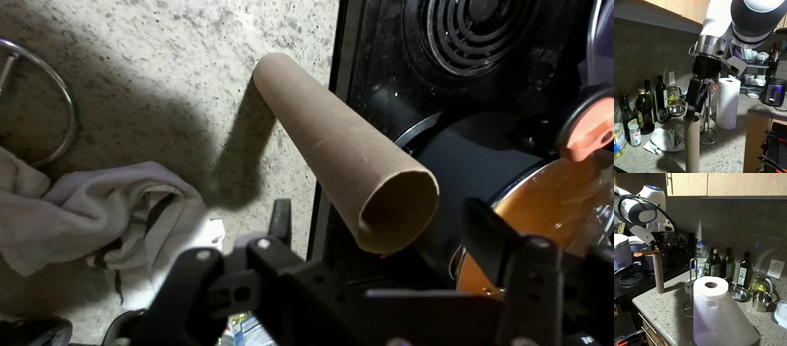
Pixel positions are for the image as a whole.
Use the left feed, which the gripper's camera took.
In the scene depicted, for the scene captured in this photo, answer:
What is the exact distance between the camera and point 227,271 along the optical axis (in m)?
0.11

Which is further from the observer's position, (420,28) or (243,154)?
(243,154)

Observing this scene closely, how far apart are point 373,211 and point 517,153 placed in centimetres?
25.2

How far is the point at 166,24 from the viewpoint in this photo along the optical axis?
34.7cm

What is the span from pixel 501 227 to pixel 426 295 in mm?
54

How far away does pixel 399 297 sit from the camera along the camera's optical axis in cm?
9.6

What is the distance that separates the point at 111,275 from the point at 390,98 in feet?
1.37

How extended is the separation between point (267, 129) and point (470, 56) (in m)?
0.26

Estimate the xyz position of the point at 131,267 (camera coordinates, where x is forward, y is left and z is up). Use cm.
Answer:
(40.1, 20.2, -10.7)

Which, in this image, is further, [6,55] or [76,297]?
[76,297]

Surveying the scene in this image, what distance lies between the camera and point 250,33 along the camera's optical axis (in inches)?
14.75

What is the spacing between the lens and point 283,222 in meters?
0.14

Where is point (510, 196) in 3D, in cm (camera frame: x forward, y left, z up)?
(33.6, -19.2, -2.2)

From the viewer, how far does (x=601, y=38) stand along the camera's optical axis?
448 mm

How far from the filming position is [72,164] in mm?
376

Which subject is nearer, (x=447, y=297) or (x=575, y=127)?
(x=447, y=297)

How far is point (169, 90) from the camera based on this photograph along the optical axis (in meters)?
0.37

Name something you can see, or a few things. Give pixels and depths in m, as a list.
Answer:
- dark pot [473,149]: 0.396 m
